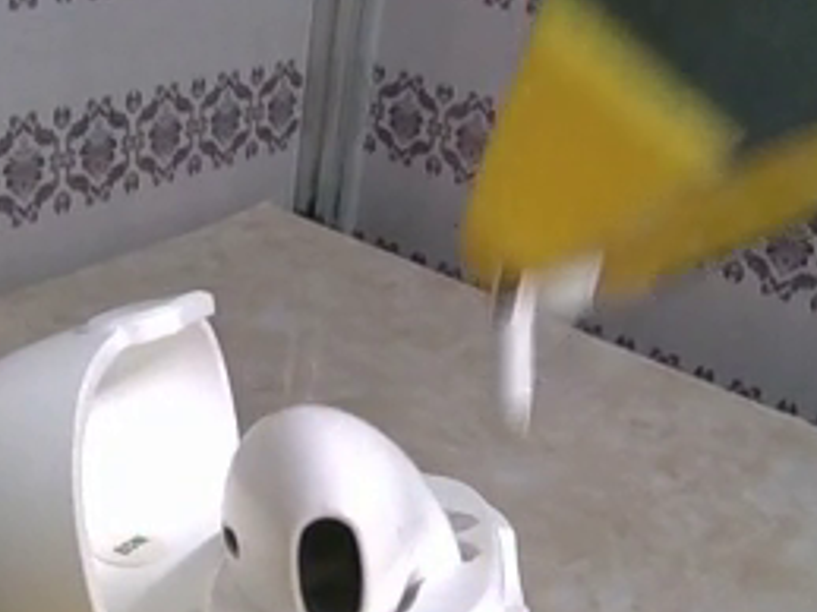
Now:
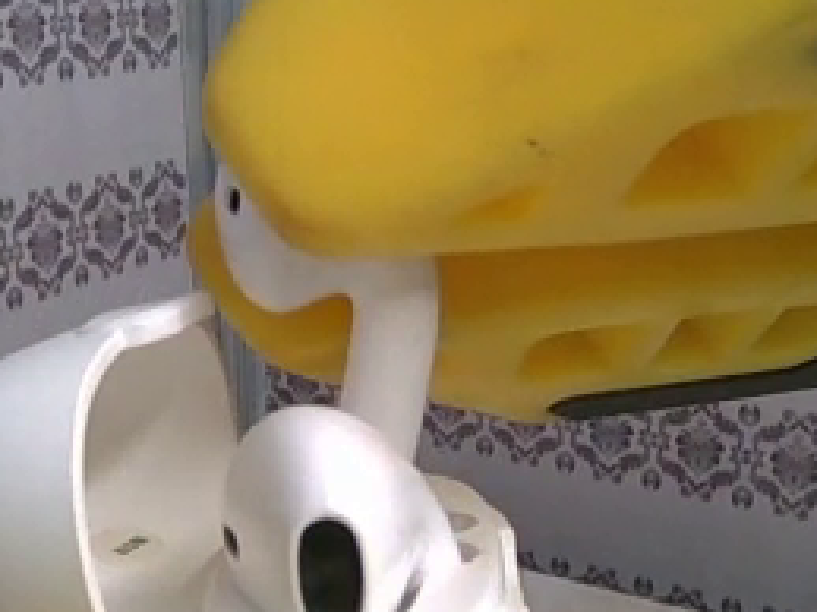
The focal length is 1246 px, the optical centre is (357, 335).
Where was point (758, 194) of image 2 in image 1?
moved
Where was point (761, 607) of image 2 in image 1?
[816, 413]
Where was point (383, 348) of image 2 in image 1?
moved
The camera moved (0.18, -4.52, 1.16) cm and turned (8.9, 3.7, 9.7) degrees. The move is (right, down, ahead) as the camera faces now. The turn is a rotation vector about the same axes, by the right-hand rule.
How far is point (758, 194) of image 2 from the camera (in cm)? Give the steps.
Same point in image 1: it moved, so can't triangulate
Depth by eye ~ 8.4 cm
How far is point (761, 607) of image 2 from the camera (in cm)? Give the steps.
Same point in image 1: (816, 413)
Lens distortion: small
With the camera's turn undone = (816, 413) rotated by (-8.9, -3.7, -9.7) degrees = (757, 534)
Parallax in y = 534 - 607 = -73 px
Pixels from centre = 534 - 335 = 199 px
Depth = (focal length * move down - pixels from centre * move ahead) / parallax = (1246 * (-4.52) - 199 * 1.16) / (-73) = (-5631.92 - 230.84) / (-73) = -5862.76 / (-73) = 80.3 cm
